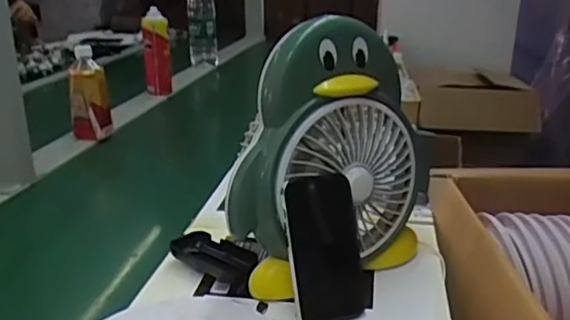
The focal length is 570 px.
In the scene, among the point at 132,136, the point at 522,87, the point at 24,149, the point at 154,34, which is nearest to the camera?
the point at 24,149

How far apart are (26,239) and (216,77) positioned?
122.3 centimetres

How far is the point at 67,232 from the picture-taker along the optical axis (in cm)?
112.6

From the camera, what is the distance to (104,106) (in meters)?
1.224

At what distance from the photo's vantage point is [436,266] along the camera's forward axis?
68.6cm

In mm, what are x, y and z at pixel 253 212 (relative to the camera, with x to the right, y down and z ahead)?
(-32, 55, 599)

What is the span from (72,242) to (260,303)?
647mm

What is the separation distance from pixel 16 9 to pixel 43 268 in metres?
1.495

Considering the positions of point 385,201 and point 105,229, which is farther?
point 105,229

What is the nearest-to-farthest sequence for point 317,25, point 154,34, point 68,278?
point 317,25 → point 68,278 → point 154,34

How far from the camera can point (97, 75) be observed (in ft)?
3.901

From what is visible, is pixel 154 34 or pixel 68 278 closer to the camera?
pixel 68 278

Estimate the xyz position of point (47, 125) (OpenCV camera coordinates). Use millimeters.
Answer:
(-798, -116, 1993)

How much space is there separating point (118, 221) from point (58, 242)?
177 millimetres

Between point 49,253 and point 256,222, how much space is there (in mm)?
650

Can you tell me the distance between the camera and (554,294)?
0.677 metres

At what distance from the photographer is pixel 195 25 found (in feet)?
7.086

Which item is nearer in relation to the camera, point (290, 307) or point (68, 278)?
point (290, 307)

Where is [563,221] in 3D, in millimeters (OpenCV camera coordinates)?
(387, 86, 770)

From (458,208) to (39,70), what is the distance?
5.373ft

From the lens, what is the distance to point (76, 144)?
1.183m

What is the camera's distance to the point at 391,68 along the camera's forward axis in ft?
2.226

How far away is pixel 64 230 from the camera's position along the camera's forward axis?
3.672ft
